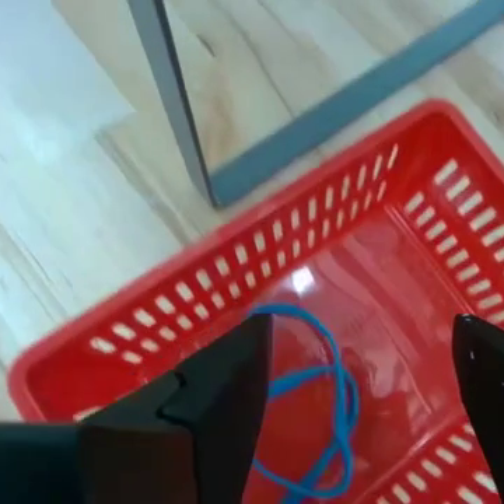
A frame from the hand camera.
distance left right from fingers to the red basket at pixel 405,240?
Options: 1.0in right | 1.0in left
1.0in right
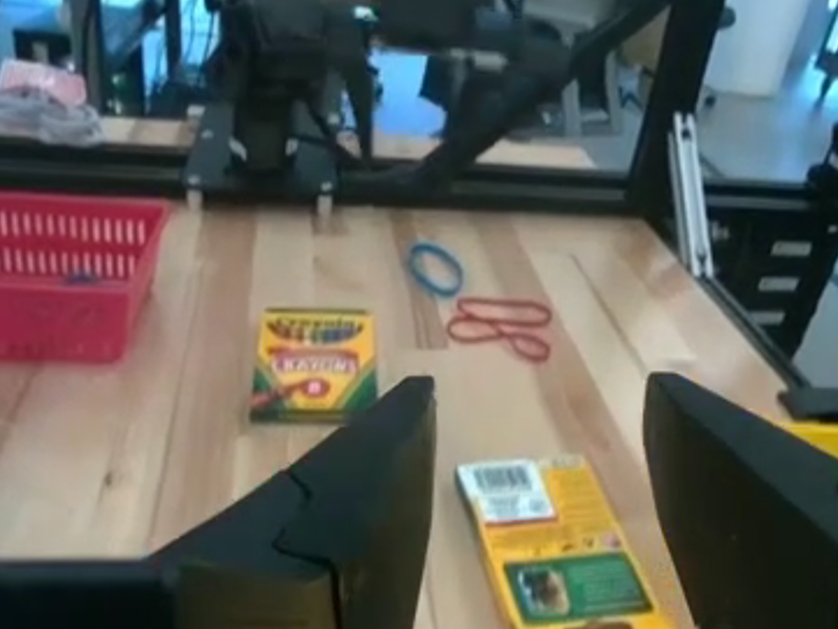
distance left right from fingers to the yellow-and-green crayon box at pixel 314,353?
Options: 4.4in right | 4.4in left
4.4in left
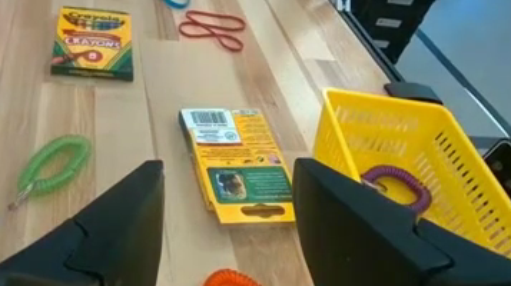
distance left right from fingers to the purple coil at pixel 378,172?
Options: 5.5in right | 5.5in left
5.5in right
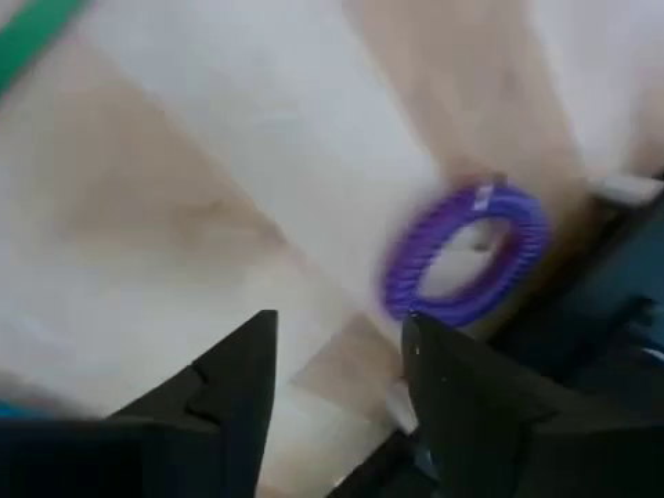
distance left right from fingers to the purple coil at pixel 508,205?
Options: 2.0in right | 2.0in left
2.0in right
